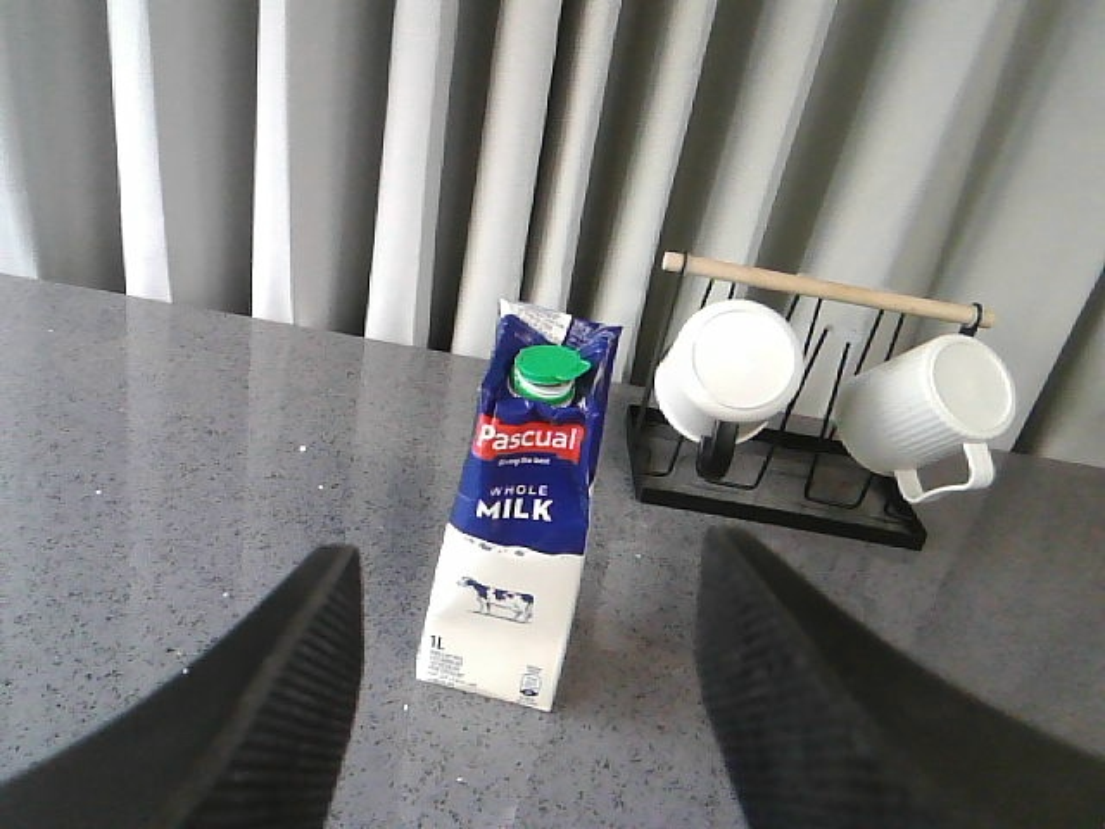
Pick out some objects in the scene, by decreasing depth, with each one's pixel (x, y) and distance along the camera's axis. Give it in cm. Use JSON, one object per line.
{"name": "black wire mug rack", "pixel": [795, 472], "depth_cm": 72.4}
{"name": "white mug", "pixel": [912, 410], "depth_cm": 58.8}
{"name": "white mug", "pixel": [734, 361], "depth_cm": 57.4}
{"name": "blue and white milk carton", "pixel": [510, 563], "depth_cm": 40.6}

